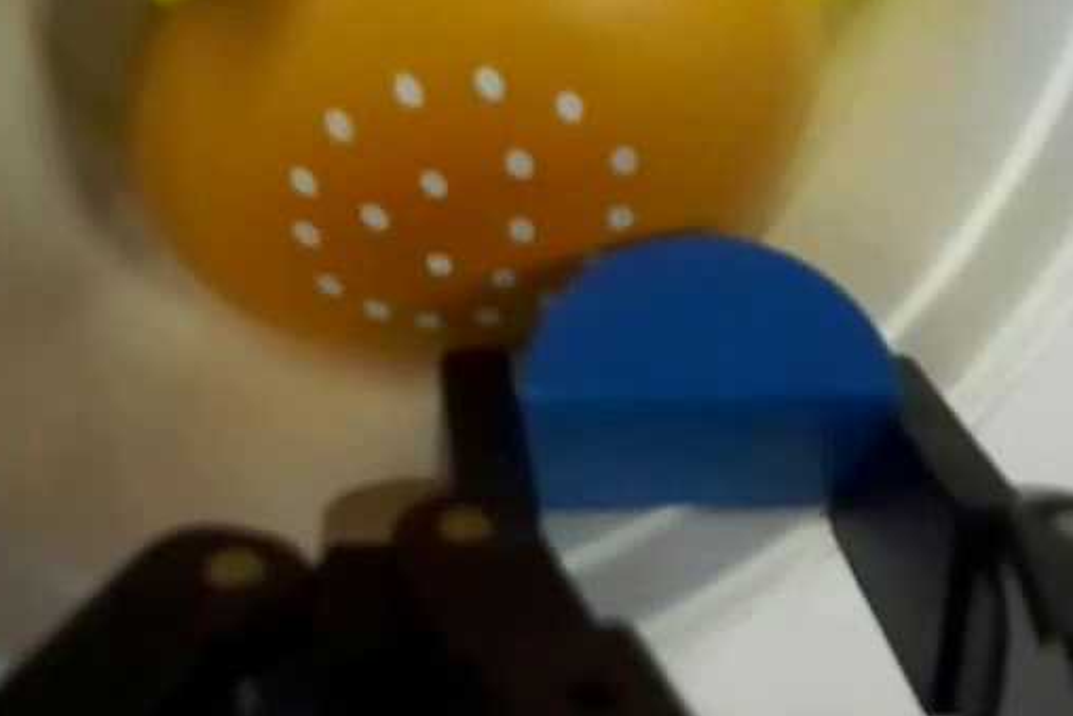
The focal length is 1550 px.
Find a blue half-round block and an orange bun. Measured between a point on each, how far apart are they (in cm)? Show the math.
Blue half-round block: at (706, 343), depth ≈ 15.1 cm
Orange bun: at (486, 24), depth ≈ 14.4 cm
Gap across the image ≈ 3.7 cm
Depth gap = 15.1 - 14.4 = 0.7 cm
Distance = √(gap across the image² + depth gap²) = √(3.7² + 0.7²) = 3.8 cm
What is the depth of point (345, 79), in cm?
14.6
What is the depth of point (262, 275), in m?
0.161
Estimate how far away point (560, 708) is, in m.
0.096
